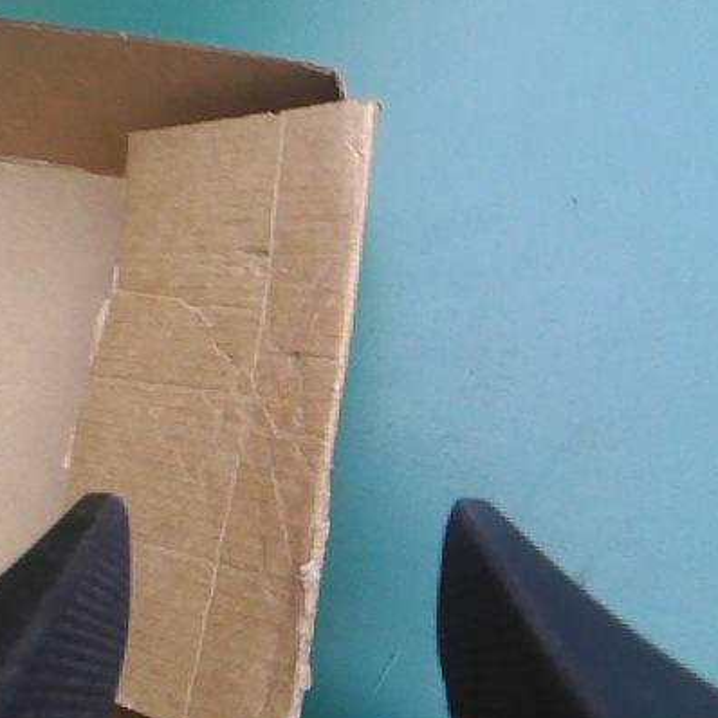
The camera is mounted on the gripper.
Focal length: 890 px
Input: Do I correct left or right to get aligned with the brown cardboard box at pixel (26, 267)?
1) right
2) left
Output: 2
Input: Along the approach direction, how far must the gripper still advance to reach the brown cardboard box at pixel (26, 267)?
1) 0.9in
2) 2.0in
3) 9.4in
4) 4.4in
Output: 3
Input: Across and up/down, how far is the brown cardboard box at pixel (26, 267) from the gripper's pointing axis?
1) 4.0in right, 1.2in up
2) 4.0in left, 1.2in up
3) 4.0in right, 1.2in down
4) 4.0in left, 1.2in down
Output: 4
